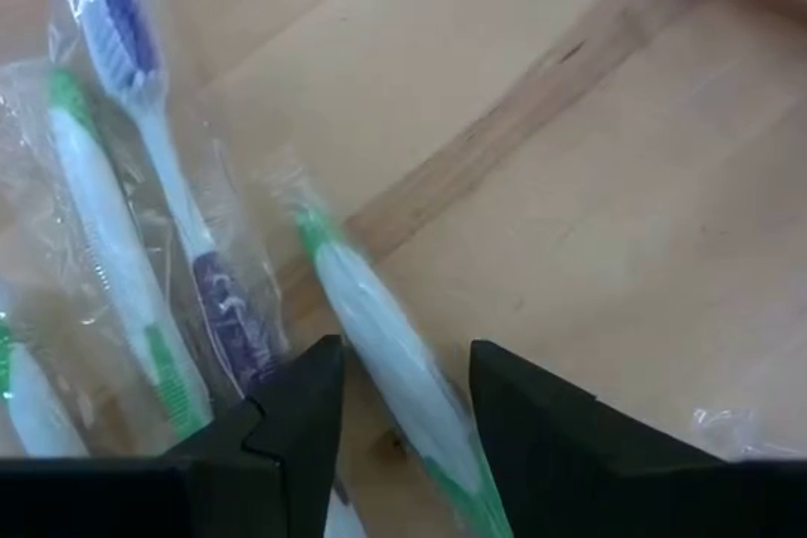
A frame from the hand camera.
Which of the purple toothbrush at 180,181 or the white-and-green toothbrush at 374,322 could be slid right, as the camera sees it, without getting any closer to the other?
the white-and-green toothbrush

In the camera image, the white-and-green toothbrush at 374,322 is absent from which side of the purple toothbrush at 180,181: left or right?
left

